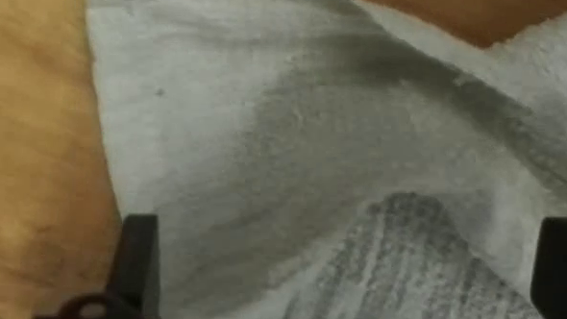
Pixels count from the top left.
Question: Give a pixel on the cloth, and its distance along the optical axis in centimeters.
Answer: (214,73), 17.8 cm

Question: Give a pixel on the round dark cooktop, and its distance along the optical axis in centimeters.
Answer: This photo doesn't show any round dark cooktop.

